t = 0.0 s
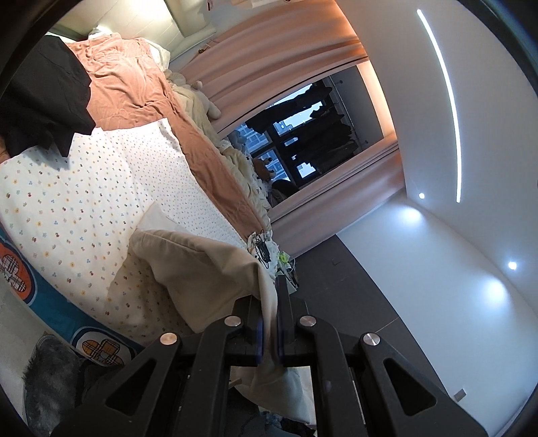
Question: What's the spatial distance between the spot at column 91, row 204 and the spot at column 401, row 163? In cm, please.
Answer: 276.1

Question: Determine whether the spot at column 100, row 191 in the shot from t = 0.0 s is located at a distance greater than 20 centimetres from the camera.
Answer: yes

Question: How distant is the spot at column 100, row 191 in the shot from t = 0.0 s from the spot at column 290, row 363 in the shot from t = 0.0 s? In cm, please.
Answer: 45.2

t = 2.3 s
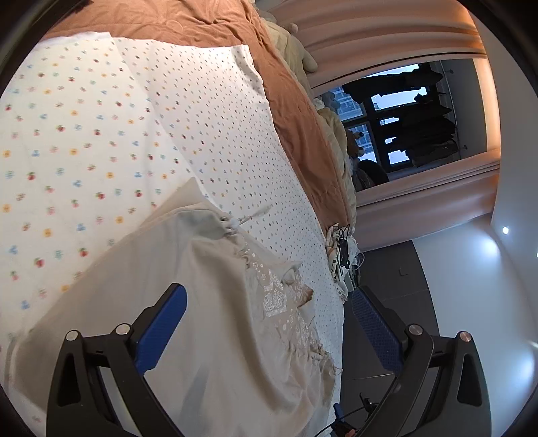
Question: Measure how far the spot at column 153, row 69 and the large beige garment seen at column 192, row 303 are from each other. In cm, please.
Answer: 33.9

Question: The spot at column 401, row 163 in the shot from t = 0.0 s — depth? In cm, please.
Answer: 206.0

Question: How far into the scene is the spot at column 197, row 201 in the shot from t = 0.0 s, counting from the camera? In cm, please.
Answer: 87.2

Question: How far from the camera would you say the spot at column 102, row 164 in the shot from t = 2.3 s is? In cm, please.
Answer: 14.3

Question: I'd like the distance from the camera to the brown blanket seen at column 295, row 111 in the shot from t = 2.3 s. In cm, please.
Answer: 65.9

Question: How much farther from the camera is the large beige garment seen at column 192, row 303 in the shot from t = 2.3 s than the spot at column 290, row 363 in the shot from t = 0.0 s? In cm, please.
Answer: 14.0

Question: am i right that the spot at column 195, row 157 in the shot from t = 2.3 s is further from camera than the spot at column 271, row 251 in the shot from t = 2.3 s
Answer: no

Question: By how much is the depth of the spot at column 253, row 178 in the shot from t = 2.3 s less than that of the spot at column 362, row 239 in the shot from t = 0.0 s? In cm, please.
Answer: 175.2

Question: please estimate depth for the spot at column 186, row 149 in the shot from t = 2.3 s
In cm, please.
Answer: 26.5

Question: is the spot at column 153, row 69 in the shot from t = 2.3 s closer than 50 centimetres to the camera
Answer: yes

